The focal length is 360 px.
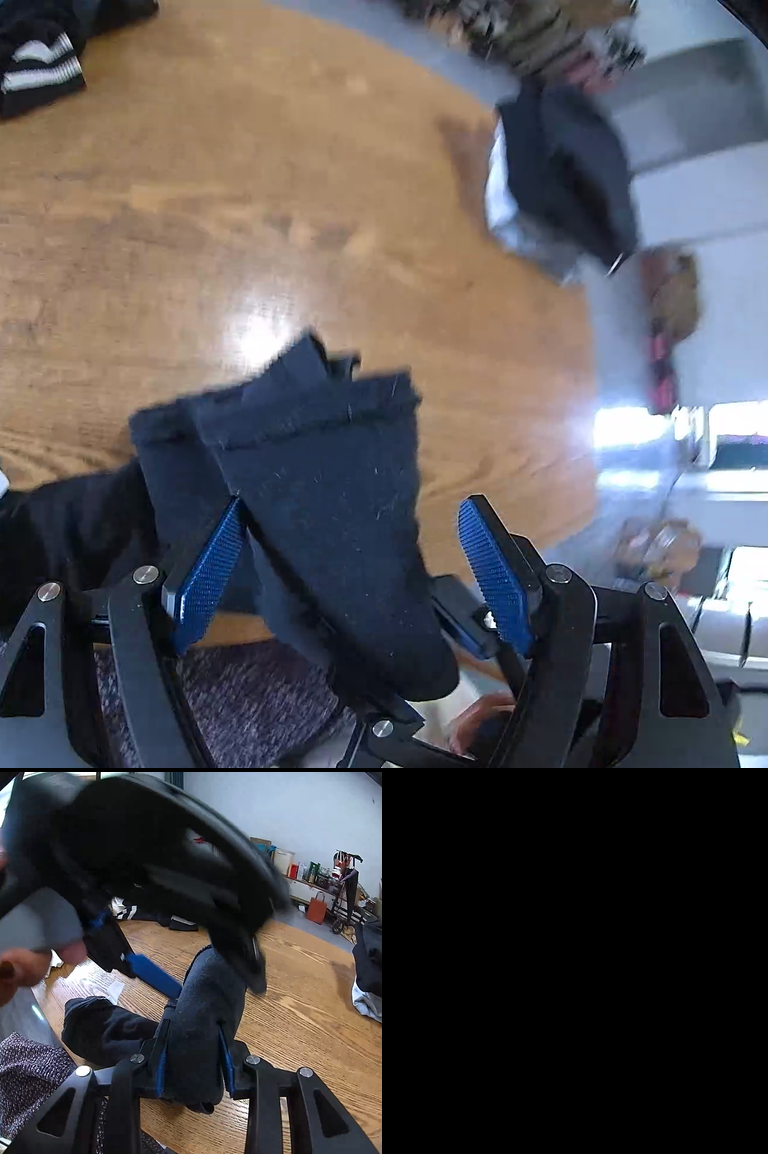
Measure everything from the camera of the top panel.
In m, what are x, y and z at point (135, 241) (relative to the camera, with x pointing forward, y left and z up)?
(0.191, 0.164, 0.099)

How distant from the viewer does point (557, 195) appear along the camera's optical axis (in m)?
0.314

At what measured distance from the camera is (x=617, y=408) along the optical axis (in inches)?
65.31

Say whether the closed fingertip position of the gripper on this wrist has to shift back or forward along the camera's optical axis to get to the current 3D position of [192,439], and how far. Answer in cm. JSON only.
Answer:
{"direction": "forward", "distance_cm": 3.1}

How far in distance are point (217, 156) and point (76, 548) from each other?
0.295 m

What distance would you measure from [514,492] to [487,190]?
36.4 cm

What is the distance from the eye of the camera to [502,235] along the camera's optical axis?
1.286ft

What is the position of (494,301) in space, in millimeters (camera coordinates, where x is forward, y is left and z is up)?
(385, -122, 92)

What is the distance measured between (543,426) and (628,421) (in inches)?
73.48

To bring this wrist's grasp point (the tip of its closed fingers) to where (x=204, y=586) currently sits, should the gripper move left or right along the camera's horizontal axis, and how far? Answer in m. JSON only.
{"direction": "left", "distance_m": 0.031}

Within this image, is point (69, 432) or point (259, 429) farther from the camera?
point (69, 432)

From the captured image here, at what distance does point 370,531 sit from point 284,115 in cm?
34.5

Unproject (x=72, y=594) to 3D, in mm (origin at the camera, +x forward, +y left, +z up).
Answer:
(54, 76, -52)

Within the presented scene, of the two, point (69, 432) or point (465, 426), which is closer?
point (69, 432)

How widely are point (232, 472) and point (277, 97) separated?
34.7cm

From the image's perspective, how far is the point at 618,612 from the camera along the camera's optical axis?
6.2cm

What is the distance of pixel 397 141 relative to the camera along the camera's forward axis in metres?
0.337

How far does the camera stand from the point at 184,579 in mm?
64

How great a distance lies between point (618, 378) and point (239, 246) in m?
1.995

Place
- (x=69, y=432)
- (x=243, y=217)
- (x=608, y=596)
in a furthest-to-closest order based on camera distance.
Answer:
(x=243, y=217) → (x=69, y=432) → (x=608, y=596)

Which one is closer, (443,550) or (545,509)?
(443,550)

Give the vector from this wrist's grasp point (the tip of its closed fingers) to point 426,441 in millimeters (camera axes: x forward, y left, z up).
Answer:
(184, -49, -8)

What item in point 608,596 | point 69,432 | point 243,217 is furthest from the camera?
point 243,217

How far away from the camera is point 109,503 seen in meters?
0.156

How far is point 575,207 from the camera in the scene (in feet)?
1.074

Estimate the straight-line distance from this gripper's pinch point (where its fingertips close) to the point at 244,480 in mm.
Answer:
41

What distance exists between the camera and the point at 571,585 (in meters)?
0.066
